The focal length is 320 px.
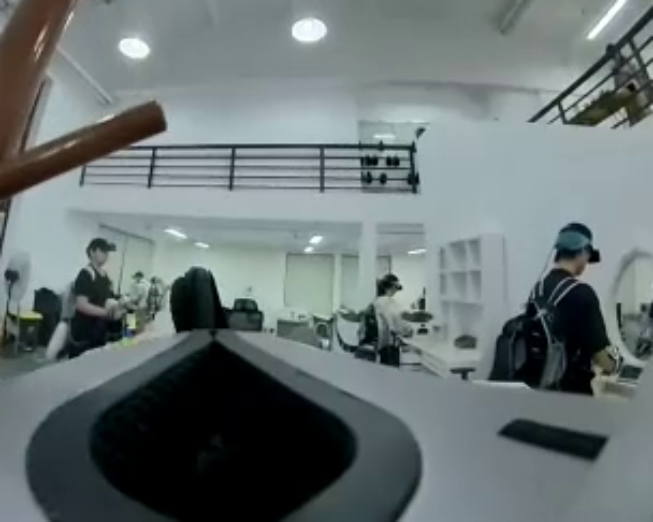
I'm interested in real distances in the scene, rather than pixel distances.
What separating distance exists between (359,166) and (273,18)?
302.9 centimetres

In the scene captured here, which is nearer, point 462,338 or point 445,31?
point 462,338

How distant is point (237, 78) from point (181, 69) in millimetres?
1160

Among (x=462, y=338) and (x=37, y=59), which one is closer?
(x=37, y=59)

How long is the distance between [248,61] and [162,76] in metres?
1.821

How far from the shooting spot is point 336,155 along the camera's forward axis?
5.535 meters

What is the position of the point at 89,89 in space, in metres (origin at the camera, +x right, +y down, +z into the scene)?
(-4.362, -3.147, 4.412)

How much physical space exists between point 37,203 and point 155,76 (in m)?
3.467

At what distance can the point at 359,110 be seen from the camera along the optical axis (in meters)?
5.980

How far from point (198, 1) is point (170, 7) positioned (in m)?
0.528

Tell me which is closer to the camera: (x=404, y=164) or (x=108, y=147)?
(x=108, y=147)

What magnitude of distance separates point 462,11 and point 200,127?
5175 mm

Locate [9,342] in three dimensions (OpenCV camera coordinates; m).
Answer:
(-4.203, 1.511, 3.276)

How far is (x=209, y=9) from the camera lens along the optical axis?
416.7 cm

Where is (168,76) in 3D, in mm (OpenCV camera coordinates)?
(-2954, -3604, 5156)

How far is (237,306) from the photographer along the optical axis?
173.21 inches

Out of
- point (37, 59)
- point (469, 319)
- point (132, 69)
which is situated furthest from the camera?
point (132, 69)

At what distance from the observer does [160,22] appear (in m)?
4.178

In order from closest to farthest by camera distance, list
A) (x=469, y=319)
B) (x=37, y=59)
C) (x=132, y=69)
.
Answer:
(x=37, y=59), (x=469, y=319), (x=132, y=69)

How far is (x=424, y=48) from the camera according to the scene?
5.538 metres

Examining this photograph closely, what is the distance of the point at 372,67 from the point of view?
18.027ft

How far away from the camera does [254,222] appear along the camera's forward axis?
209.47 inches

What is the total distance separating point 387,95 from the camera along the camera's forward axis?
5.994m
